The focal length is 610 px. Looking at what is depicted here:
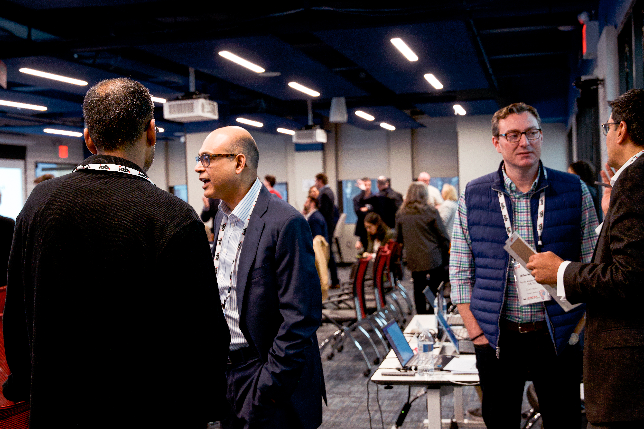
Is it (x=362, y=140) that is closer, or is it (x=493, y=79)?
(x=493, y=79)

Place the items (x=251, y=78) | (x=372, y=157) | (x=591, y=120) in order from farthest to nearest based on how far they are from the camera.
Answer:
(x=372, y=157), (x=251, y=78), (x=591, y=120)

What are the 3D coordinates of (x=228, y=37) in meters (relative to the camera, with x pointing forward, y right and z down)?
(6.85, -1.04, -1.98)

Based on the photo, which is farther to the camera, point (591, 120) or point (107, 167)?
point (591, 120)

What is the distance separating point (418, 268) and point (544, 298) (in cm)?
476

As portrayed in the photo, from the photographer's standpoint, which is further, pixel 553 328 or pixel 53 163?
pixel 53 163

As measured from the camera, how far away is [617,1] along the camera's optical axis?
4744 millimetres

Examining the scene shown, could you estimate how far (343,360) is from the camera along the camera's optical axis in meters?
6.22

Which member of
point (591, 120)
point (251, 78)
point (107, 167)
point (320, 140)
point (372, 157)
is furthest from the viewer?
point (372, 157)

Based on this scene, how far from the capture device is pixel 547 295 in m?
2.26

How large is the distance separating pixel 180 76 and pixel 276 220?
30.0 ft

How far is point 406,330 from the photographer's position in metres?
3.69

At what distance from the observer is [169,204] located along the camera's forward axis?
1.32 meters

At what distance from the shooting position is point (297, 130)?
14298 millimetres

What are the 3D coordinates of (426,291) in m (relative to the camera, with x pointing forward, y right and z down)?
(3.71, 0.63, 0.47)

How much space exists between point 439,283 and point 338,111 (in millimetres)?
4942

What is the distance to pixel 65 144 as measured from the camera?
59.2 feet

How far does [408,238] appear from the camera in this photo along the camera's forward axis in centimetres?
698

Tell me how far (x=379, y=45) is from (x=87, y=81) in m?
4.68

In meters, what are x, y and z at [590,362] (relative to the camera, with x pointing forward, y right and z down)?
(1.76, 0.77, 0.42)

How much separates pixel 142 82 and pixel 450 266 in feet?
31.4

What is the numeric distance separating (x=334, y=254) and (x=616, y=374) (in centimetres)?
1314

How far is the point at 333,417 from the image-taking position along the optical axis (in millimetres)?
4551
